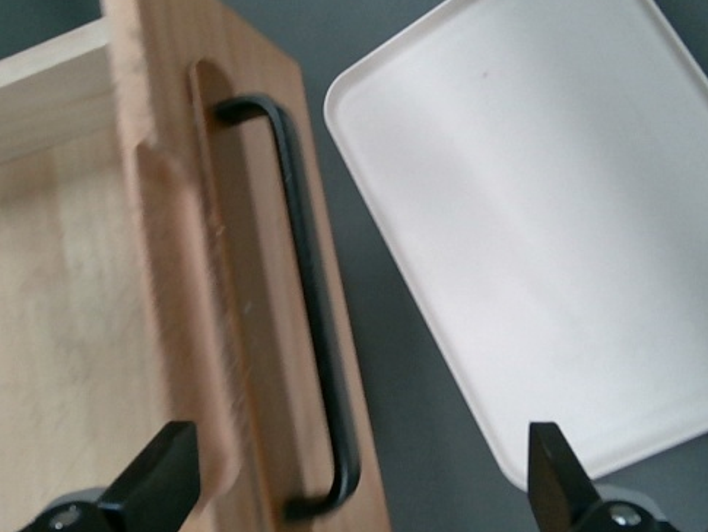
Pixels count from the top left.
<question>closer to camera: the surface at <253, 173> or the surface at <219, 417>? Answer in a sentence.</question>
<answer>The nearer one is the surface at <219, 417>.</answer>
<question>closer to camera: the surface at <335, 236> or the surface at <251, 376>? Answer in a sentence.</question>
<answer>The nearer one is the surface at <251, 376>.</answer>
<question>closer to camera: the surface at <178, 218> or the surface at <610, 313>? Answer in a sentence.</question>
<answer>The nearer one is the surface at <178, 218>.</answer>
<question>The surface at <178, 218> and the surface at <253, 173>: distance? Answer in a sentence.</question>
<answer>It's about 4.6 cm.</answer>
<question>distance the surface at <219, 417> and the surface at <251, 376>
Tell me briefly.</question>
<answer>approx 2.0 cm</answer>
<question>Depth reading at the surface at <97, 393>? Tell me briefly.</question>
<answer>About 33.0 cm from the camera.</answer>
